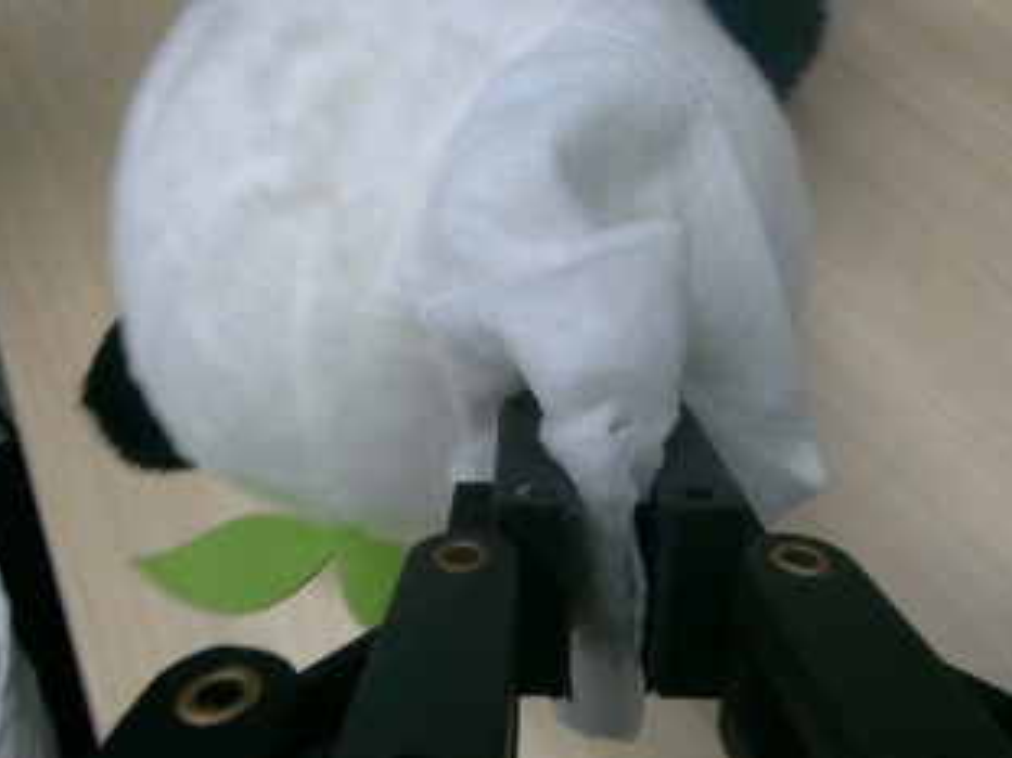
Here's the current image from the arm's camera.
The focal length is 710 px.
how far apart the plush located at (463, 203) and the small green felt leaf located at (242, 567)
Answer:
Approximately 138 mm
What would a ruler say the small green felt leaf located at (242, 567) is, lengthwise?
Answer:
Approximately 44 mm
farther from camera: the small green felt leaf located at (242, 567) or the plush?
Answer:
The small green felt leaf
